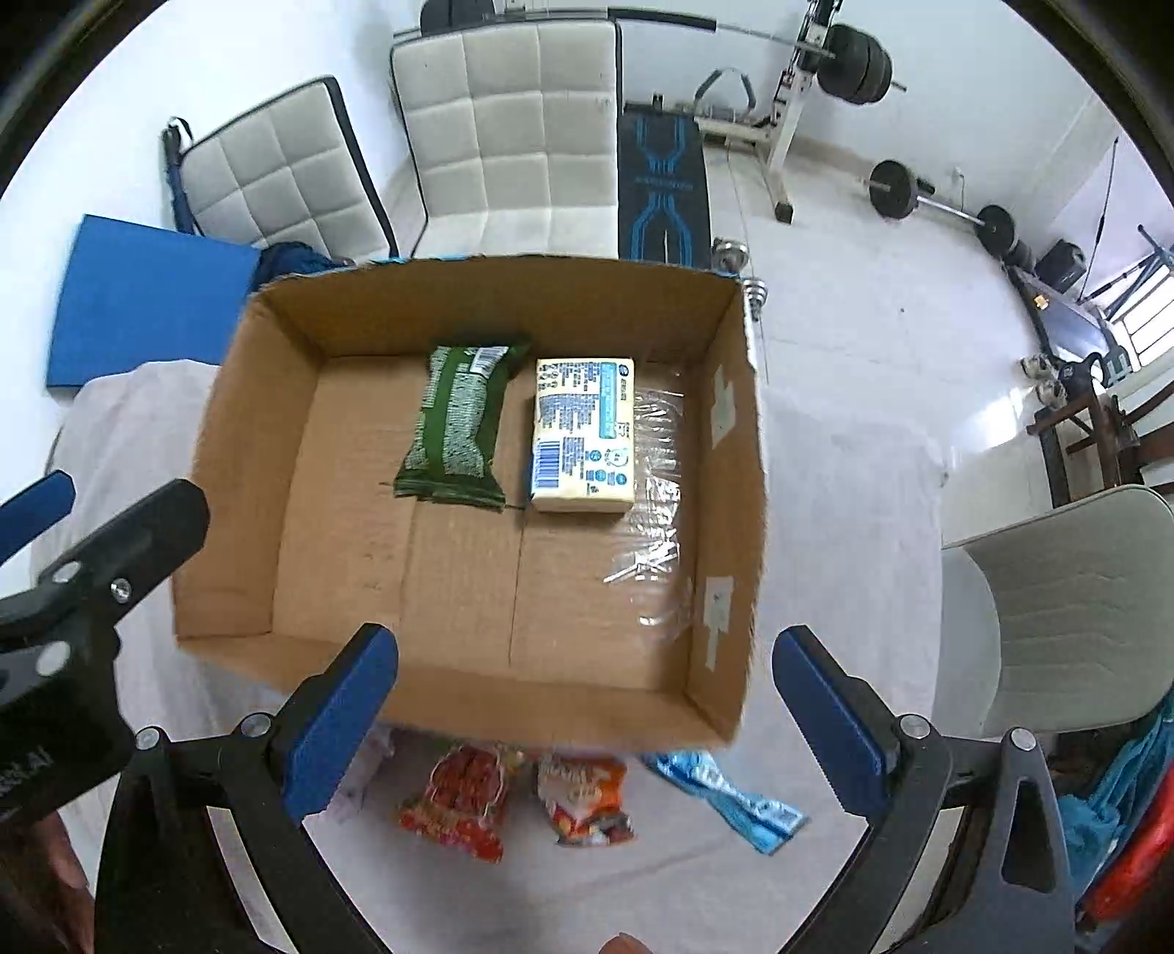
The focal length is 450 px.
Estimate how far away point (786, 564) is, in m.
0.269
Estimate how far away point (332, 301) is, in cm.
22.9
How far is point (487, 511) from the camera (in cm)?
27.7
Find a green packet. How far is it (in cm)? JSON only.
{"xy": [459, 430], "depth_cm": 24.9}
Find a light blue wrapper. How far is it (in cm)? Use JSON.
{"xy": [727, 793], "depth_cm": 23.1}
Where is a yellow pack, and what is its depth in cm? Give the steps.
Position in the image: (584, 434)
Endpoints: (533, 436), (634, 436)
Apparent span = 634 - 533 = 101 px
Real span ~ 5.4 cm
Depth = focal length * real span / apparent span = 450 * 5.4 / 101 = 24.1 cm
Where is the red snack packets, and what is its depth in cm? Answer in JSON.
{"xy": [463, 800], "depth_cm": 22.2}
